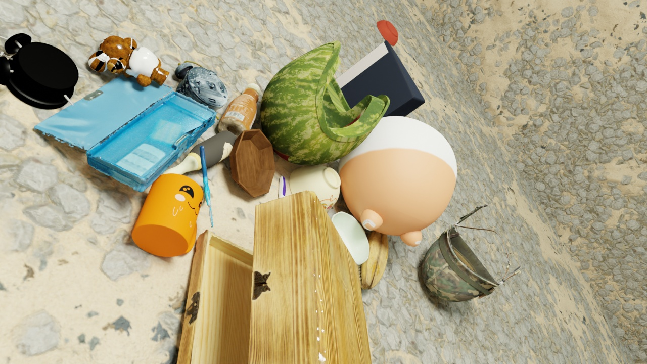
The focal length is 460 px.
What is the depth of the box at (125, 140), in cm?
71.8
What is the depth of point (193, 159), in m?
0.770
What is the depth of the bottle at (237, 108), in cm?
93.7
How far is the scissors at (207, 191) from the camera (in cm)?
72.7
